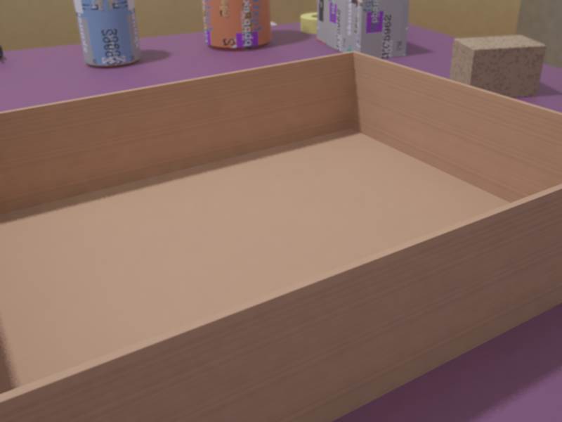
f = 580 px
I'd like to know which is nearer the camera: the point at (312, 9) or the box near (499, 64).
Should be the box near (499, 64).

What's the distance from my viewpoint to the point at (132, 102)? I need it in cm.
Roughly 37.2 cm from the viewpoint.

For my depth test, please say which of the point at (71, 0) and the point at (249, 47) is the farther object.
Probably the point at (71, 0).

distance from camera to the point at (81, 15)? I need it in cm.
65.6 cm.

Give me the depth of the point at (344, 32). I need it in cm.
I'd estimate 70.6 cm.

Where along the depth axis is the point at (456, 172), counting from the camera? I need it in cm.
That's 38.6 cm.

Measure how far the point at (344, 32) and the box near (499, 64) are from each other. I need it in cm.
approx 23.0 cm

